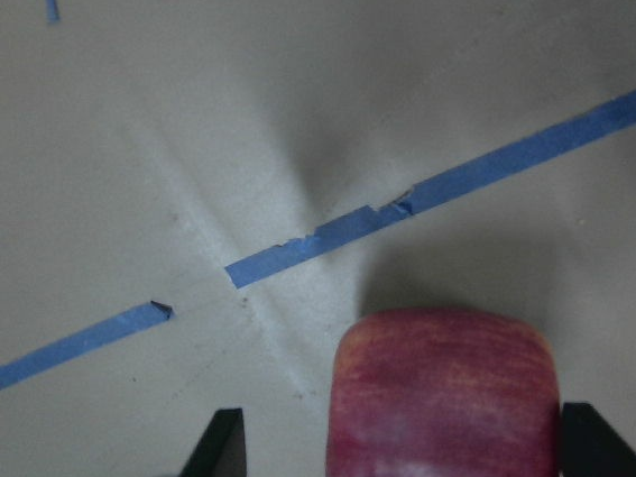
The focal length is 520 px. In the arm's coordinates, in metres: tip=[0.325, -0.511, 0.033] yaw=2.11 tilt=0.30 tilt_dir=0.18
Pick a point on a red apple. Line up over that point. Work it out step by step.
Red apple: pixel (444, 407)
Spot straight below the gripper: (400, 420)
Gap right in the picture ≈ 0.013 m
Gap up in the picture ≈ 0.013 m
Picture right, in the arm's axes = (cos(yaw), sin(yaw)) = (cos(2.11), sin(2.11)) = (-0.513, 0.858)
Picture up, in the arm's axes = (-sin(yaw), cos(yaw)) = (-0.858, -0.513)
Move = gap right × picture right + gap up × picture up = 0.013 × (-0.513, 0.858) + 0.013 × (-0.858, -0.513) = (-0.018, 0.004) m
Target = tip + move = (0.325, -0.511) + (-0.018, 0.004) = (0.307, -0.507) m
Length of the move = √((-0.018)² + 0.004²) = 0.018 m
Lined up to begin with (within 0.02 m)? 0.018 < 0.02, so yes
